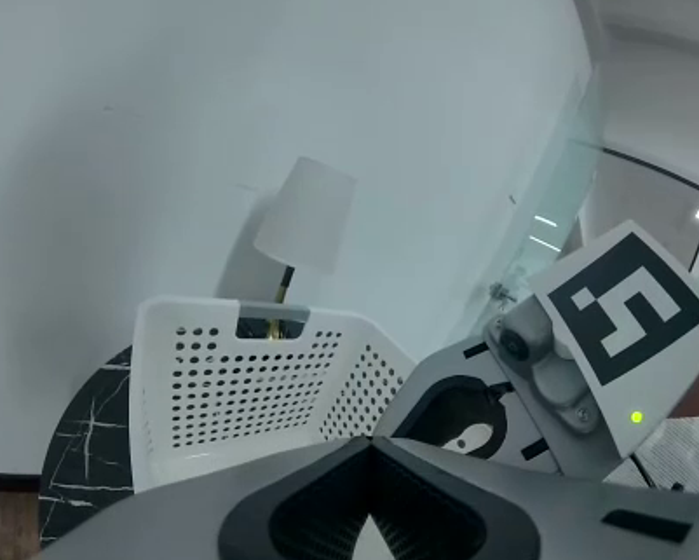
- Of the point at (x=380, y=246) and the point at (x=295, y=248), which sits deeper in the scene?
- The point at (x=380, y=246) is farther.
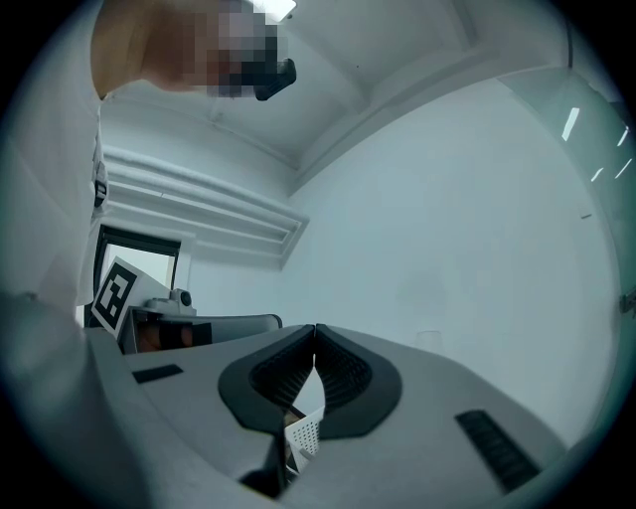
- Of the point at (x=307, y=204) and the point at (x=405, y=286), which sits deeper in the scene?
- The point at (x=307, y=204) is farther.
